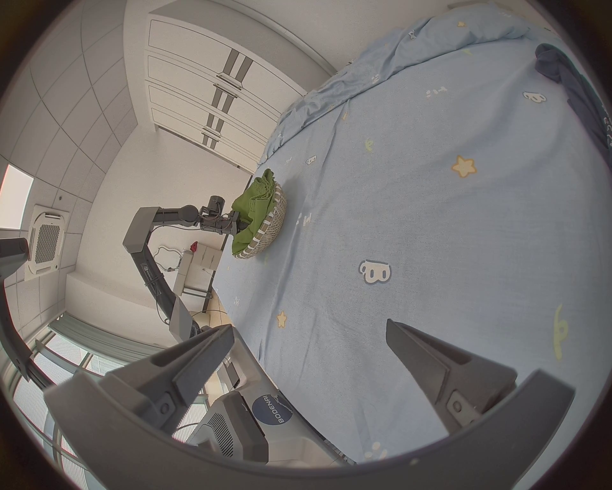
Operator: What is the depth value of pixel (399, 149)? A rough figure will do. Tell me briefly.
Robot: 0.25 m.
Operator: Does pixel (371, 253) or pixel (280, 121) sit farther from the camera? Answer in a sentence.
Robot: Pixel (280, 121), it's more distant.
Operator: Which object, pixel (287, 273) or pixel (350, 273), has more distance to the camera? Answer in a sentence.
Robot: Pixel (287, 273) is more distant.
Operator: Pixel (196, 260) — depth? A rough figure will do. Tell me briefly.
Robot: About 2.79 m from the camera.
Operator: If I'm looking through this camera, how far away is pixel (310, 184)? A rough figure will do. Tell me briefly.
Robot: Close to 0.45 m.
